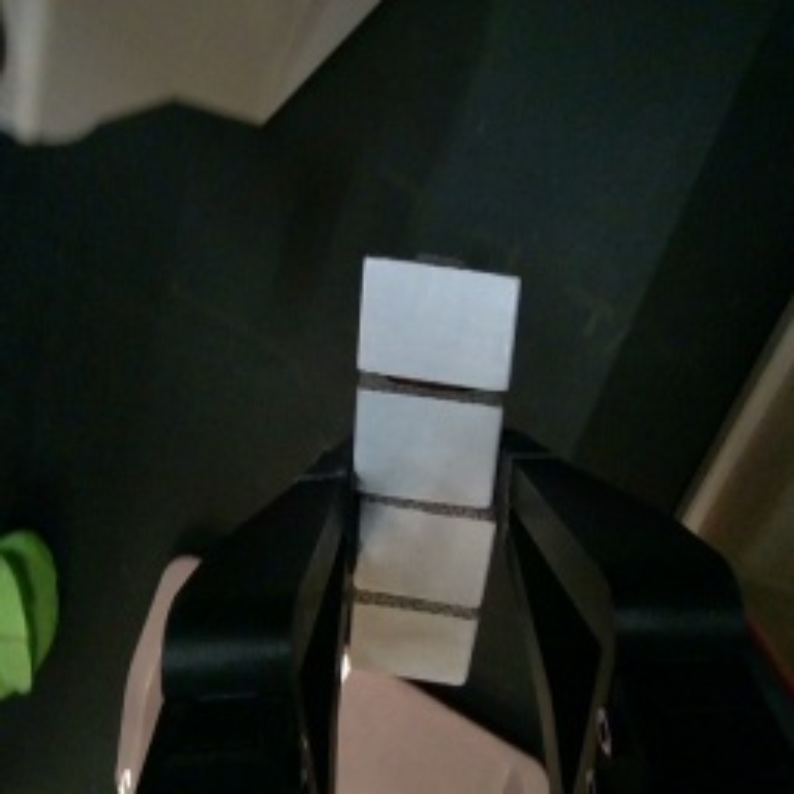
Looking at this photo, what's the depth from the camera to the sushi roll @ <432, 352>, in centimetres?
~11.0 cm
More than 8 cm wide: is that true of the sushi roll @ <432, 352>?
no
